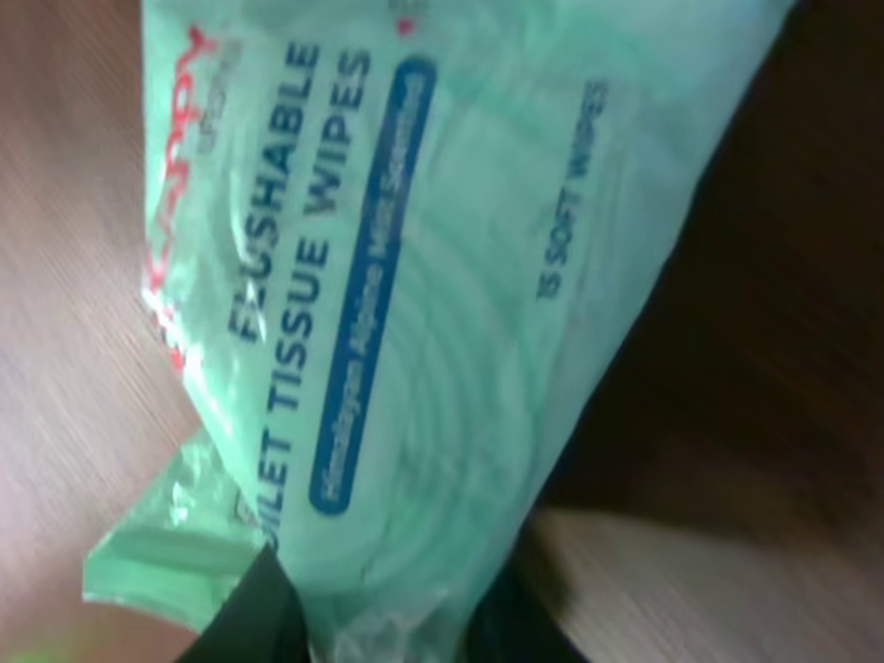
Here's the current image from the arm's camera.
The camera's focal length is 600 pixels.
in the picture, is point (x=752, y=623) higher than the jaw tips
no
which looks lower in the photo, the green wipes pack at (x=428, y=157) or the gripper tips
the gripper tips
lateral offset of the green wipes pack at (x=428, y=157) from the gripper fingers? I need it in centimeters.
right by 0.5
